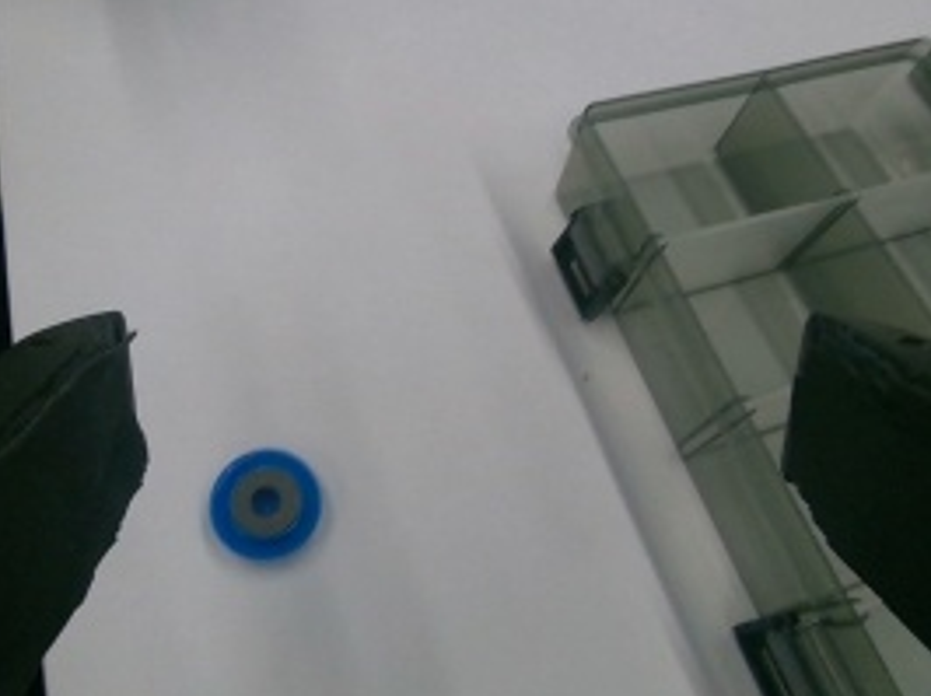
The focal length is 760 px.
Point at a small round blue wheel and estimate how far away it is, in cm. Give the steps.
Pixel: (264, 491)
Opposite edges: (211, 503), (320, 503)
Size in the image = 320 − 211 = 109 px
Actual size ≈ 2.8 cm
Depth = focal length × actual size ÷ size in the image = 760 × 2.8 ÷ 109 = 19.5 cm
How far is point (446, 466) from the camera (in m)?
0.214
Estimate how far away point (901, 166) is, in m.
0.273
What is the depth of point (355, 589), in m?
0.197
